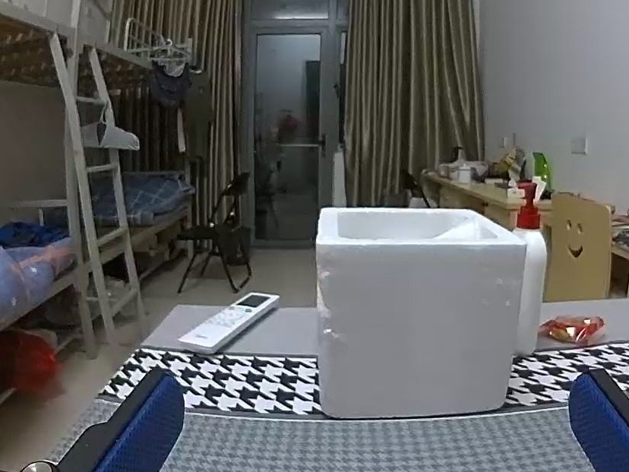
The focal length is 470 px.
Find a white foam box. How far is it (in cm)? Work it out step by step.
Location: (415, 289)
Endpoints: (318, 313), (518, 313)
Apparent span = 518 − 318 = 200 px
Actual span ≈ 16.8 cm
Distance from the camera = focal length × actual span ÷ apparent span = 470 × 16.8 ÷ 200 = 39.5 cm
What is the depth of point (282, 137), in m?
4.071
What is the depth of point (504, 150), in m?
3.512
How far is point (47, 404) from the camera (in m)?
1.454
